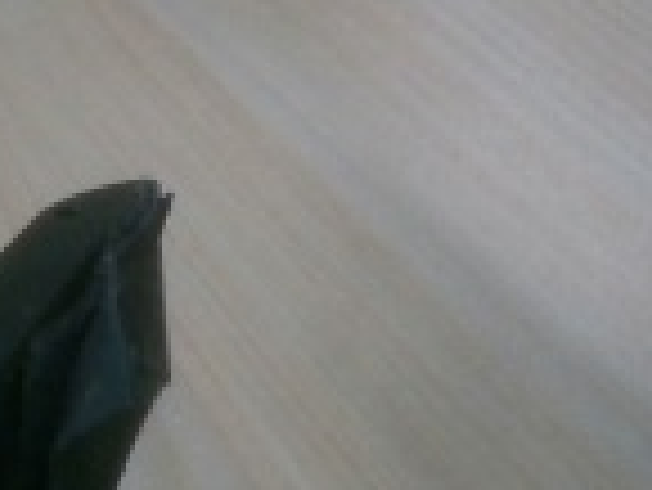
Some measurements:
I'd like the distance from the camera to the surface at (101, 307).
8 centimeters.
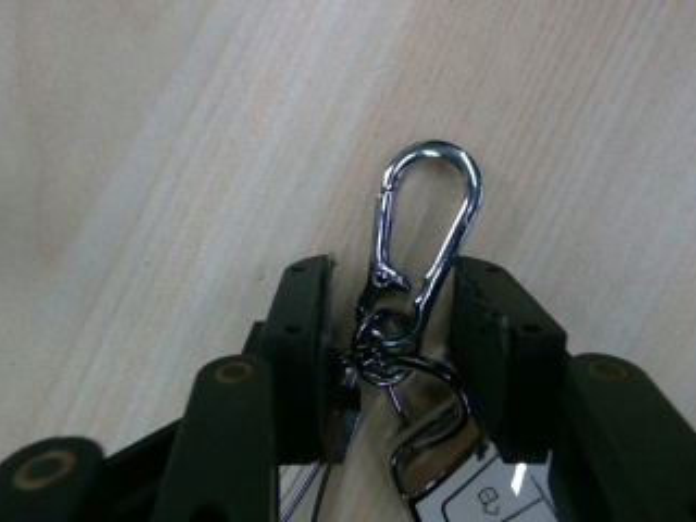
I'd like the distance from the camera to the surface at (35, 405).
11 centimeters.
